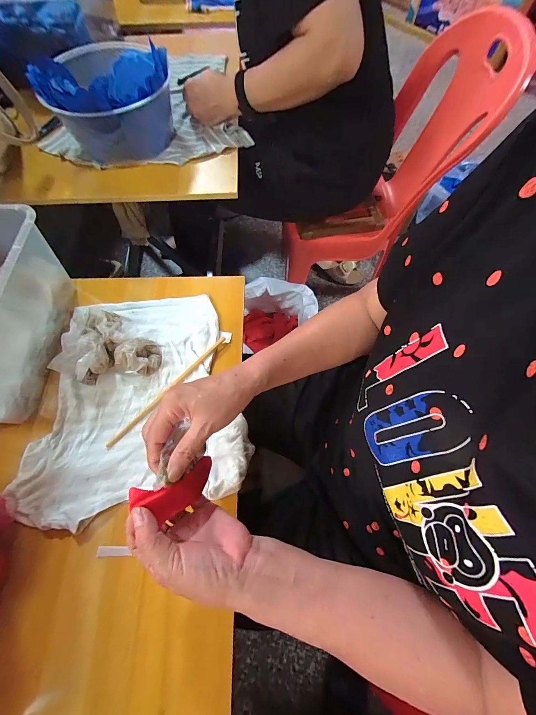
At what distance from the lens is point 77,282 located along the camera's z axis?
1.696 ft

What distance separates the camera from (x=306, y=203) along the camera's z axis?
73.6cm

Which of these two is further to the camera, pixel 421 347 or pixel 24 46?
pixel 24 46

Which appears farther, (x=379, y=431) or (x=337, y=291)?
(x=337, y=291)

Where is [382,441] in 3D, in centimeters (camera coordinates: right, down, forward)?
(10.2, 7.5, 25.9)

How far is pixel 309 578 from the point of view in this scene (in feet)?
0.843

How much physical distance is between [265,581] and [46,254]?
0.516 metres

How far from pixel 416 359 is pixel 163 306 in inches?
15.90

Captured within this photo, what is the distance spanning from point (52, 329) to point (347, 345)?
446mm

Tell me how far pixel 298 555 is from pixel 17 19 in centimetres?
107.3

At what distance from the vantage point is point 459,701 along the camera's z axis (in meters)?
0.224

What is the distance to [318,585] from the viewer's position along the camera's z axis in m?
0.255

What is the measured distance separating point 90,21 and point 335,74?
0.888 metres

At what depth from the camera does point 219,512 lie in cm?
29.8

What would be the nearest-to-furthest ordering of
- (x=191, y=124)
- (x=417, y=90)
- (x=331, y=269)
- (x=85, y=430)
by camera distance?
(x=85, y=430) → (x=191, y=124) → (x=417, y=90) → (x=331, y=269)

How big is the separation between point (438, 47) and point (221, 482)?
3.219 feet

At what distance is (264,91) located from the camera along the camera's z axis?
0.496m

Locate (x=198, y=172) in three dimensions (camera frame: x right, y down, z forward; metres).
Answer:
(-0.136, -0.360, 0.567)

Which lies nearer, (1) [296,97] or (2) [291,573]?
(2) [291,573]

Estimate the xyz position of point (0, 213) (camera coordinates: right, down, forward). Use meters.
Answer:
(-0.378, -0.204, 0.410)

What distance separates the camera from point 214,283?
511 mm

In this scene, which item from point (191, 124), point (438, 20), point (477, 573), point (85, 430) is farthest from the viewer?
point (438, 20)

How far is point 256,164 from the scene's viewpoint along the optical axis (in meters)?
0.629
